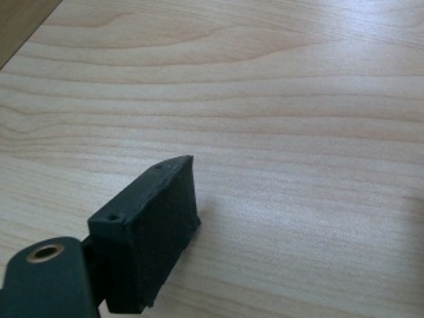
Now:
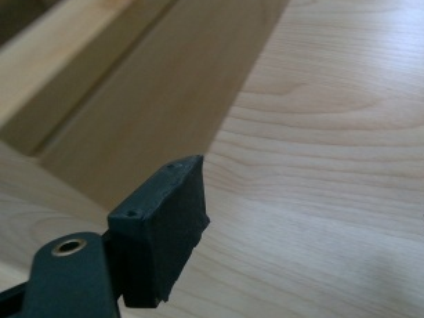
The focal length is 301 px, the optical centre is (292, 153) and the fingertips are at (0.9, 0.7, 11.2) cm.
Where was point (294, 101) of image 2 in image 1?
[111, 34]
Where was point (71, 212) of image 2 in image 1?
out of view
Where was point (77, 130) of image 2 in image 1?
out of view
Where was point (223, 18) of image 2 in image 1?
out of view
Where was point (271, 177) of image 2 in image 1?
[54, 128]
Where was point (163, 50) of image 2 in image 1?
out of view
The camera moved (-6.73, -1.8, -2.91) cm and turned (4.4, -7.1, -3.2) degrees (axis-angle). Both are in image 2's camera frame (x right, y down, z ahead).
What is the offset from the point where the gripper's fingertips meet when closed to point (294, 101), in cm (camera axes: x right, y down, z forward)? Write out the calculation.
Same point in image 1: (111, 34)
Lens distortion: small
With the camera's turn undone = (111, 34) rotated by (-4.4, 7.1, 3.2) degrees = (168, 58)
Shift in x = 168 - 294 = -126 px
Pixels from centre = 168 - 292 = -124 px
Depth = (focal length * move right - pixels from centre * move ahead) / shift = (301 * (-6.73) - (-124) * (-2.91)) / (-126) = (-2025.73 - 360.84) / (-126) = -2386.57 / (-126) = 18.9 cm
Right of the camera = (x - centre x) * depth / focal length = (294 - 292) * 18.9 / 301 = 0.1 cm
Down from the camera = (y - centre y) * depth / focal length = (101 - 153) * 18.9 / 301 = -3.3 cm
From the fingertips = (right, down, depth) - fingertips = (0.1, -3.3, 18.9) - (0.9, 0.7, 11.2) = (-0.8, -4.0, 7.7) cm
Between the fingers? no
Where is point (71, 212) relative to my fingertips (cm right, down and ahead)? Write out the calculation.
Same point in image 1: out of view, so can't triangulate
Depth by eye: about 14.9 cm
Right of the camera: about -11.1 cm
Down from the camera: about 3.0 cm
From the fingertips = (right, down, depth) - fingertips = (-11.1, 3.0, 14.9) - (0.9, 0.7, 11.2) = (-12.0, 2.3, 3.7) cm
Between the fingers? no
